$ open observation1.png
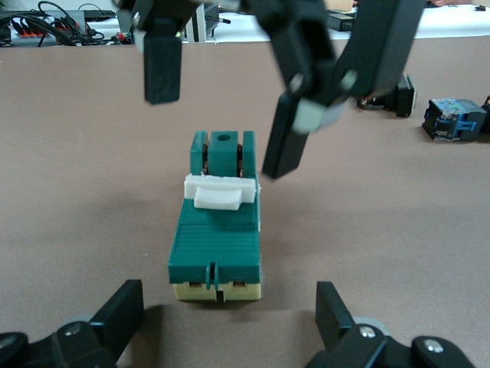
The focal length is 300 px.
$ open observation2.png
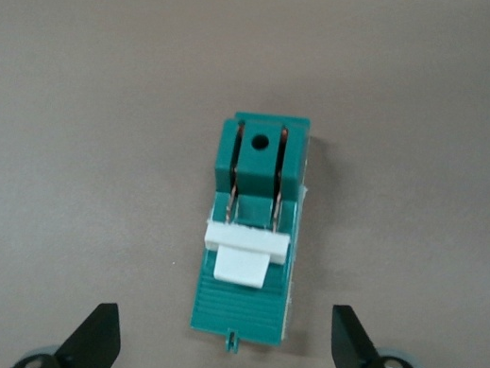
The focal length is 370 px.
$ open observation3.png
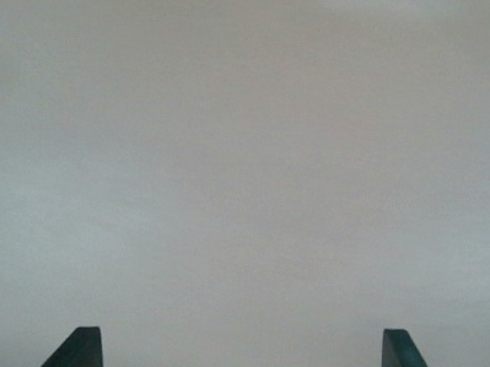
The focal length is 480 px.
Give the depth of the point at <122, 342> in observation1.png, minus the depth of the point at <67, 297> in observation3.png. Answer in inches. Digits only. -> -14.5
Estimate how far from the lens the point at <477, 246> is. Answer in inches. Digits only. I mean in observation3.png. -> 18.1
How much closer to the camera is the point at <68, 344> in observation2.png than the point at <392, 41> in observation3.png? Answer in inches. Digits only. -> 16.2
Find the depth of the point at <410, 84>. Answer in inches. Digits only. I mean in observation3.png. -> 20.2
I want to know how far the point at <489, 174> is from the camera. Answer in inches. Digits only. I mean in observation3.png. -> 18.8
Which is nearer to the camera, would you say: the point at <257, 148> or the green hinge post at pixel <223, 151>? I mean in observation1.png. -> green hinge post at pixel <223, 151>
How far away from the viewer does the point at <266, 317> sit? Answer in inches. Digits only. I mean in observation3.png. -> 18.4
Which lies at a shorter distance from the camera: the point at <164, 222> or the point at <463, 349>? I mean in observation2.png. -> point at <463, 349>
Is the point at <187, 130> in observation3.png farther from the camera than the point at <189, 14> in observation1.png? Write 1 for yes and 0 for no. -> 1
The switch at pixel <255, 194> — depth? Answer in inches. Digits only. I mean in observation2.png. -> 7.2
